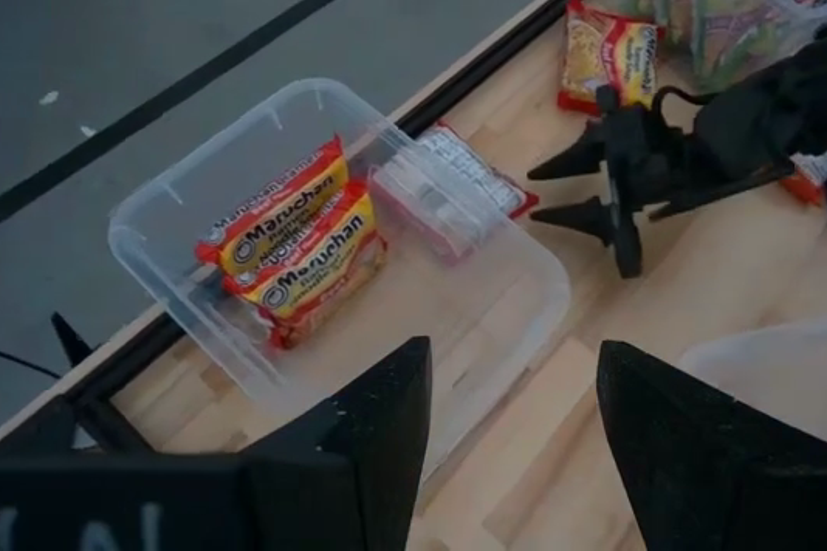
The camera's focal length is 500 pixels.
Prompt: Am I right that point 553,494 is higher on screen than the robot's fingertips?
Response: no

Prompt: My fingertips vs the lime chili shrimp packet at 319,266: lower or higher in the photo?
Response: lower

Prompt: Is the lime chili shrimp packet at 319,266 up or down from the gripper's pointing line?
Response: down

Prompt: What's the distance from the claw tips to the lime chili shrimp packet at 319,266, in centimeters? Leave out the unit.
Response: 29.1

